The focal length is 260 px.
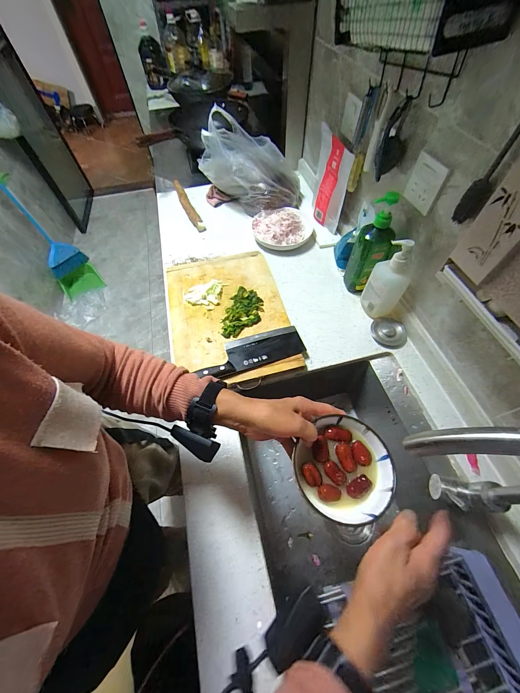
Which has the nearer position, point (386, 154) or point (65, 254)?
point (386, 154)

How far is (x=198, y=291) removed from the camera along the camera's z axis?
0.697 m

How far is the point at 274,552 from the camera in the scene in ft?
2.017

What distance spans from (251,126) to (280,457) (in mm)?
1430

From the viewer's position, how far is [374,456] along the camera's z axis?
0.381 metres

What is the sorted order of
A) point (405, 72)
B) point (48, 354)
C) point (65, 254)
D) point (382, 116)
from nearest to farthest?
point (48, 354)
point (405, 72)
point (382, 116)
point (65, 254)

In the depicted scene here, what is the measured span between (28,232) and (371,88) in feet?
5.970

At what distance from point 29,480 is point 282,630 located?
10.92 inches

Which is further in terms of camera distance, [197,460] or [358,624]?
[197,460]

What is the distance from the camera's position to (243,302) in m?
0.677

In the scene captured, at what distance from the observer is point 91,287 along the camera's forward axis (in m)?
1.743

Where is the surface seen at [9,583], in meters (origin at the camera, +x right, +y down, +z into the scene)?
(-0.168, 0.159, 0.173)

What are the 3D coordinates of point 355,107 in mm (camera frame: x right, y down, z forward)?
(229, -573, 622)

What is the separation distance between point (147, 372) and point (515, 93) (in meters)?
0.625

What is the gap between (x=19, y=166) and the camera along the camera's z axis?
4.896 ft

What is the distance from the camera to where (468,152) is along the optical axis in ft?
1.440

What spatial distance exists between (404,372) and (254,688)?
0.565 m

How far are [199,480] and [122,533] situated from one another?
171 mm

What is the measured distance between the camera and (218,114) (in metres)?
0.750

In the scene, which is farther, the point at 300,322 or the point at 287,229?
the point at 287,229

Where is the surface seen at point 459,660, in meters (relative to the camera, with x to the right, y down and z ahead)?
(0.330, 0.521, 0.430)

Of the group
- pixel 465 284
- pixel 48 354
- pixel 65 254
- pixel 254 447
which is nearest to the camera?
pixel 48 354

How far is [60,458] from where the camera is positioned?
0.220 m
